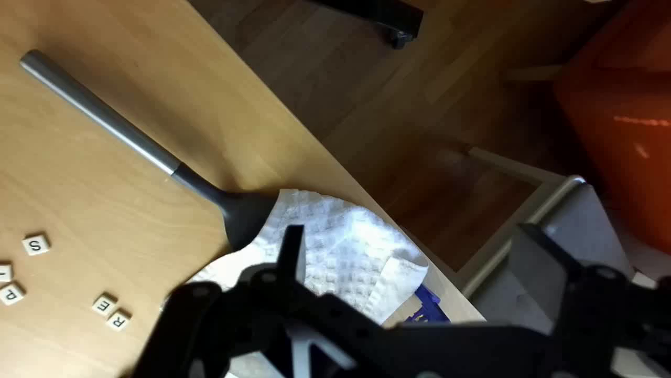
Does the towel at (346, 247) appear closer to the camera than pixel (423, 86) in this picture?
Yes.

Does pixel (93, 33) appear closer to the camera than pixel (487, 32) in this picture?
Yes.

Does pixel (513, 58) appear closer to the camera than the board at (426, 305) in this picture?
No.

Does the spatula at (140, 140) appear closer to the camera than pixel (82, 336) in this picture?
Yes.

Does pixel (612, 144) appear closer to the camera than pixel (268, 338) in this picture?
No.

